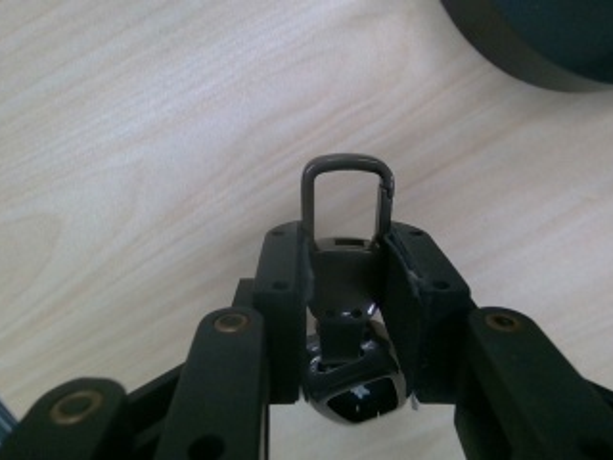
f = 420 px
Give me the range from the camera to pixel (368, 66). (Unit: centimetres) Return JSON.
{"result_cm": 16.7}
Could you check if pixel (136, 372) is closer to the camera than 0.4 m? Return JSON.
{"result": true}
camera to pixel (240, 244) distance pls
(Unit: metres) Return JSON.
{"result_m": 0.180}
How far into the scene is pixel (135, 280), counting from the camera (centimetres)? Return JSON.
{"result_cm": 18.0}
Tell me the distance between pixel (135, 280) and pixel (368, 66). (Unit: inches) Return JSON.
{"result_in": 5.2}
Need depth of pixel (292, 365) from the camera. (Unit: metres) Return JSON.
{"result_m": 0.079}
